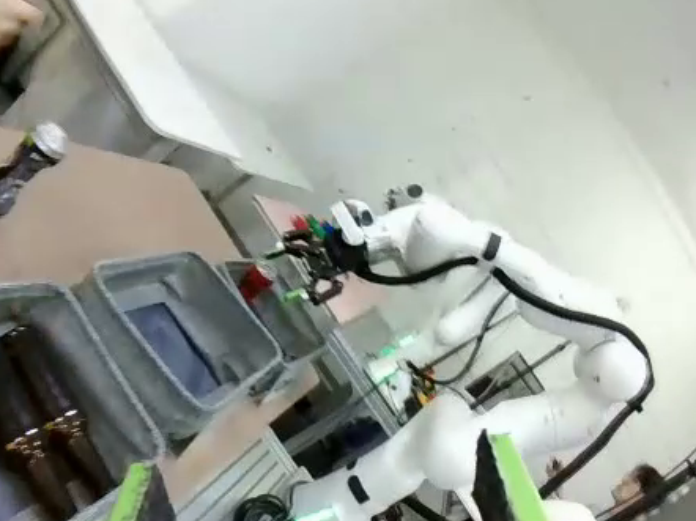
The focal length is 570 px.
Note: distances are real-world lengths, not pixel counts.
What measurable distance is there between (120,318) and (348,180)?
308.7cm

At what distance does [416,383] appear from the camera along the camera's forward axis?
2.360 metres

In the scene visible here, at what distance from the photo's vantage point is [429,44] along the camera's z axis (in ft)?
11.361

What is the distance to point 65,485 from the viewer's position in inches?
17.30

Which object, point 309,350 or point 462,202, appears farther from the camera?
point 462,202

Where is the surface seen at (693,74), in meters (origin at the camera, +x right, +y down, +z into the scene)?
(1.515, -0.833, 2.093)

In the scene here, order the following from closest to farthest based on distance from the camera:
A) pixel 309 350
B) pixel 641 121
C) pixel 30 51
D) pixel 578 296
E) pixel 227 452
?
pixel 227 452
pixel 578 296
pixel 309 350
pixel 30 51
pixel 641 121

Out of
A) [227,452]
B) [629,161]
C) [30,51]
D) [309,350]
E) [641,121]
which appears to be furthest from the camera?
[629,161]

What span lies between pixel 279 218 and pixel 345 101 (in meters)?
1.613

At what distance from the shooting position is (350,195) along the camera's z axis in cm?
360.6

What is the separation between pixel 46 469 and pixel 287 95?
3.157 metres

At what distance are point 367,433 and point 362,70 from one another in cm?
225.9

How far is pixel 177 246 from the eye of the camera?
102.9 centimetres

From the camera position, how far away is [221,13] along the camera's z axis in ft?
7.474

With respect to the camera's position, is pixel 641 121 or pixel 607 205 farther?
pixel 607 205

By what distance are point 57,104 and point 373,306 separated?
172.6 centimetres

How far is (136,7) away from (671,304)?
3.318 meters

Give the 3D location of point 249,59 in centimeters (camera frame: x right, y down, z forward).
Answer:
(-47.9, -102.6, 274.6)

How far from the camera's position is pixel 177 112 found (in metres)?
1.542

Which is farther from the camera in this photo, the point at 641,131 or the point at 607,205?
the point at 607,205

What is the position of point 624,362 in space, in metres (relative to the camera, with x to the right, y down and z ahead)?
(0.485, 0.168, 0.908)

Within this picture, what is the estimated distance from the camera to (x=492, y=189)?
11.230ft

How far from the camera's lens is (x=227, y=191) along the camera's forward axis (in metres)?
3.486
